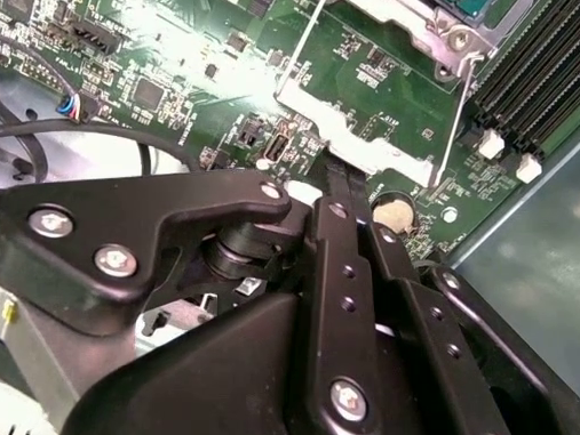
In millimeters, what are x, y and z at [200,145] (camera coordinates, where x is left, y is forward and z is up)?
(40, 208, 33)

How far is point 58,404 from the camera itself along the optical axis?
0.214ft

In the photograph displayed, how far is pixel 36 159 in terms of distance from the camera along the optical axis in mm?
201

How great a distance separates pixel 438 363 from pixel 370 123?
134mm

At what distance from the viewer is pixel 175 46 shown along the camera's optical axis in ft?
0.60

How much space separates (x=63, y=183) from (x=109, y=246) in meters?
0.02

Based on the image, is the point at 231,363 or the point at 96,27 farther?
the point at 96,27

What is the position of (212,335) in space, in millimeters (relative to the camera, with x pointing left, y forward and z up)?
(12, 72, -19)

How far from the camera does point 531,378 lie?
0.09 m

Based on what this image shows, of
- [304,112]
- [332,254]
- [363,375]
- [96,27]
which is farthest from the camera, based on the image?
[96,27]

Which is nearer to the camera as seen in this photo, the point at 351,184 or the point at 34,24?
the point at 351,184

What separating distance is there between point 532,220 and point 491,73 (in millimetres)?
67

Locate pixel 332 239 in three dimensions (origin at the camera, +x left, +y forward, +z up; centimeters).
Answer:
(-1.0, 10.5, -0.5)

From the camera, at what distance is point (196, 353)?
67 mm

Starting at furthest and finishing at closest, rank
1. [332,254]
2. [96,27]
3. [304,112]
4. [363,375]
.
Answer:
[96,27] → [304,112] → [332,254] → [363,375]

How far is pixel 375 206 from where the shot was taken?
213 mm

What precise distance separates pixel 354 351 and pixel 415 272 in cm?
4.9

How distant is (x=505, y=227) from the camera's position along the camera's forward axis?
0.21 metres

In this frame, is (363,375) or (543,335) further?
(543,335)

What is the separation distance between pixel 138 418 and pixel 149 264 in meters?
0.03

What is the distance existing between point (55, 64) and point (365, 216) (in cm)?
15.0

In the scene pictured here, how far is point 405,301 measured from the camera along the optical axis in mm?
95

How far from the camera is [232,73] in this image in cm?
18.8
